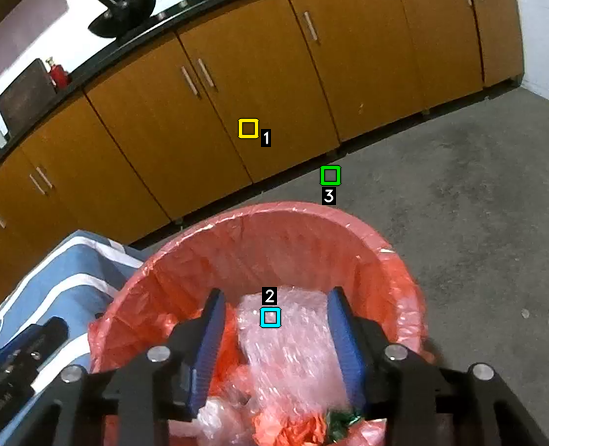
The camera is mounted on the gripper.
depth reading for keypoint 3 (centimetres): 114
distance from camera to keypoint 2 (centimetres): 25
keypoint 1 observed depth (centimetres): 104
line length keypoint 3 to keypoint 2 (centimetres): 95
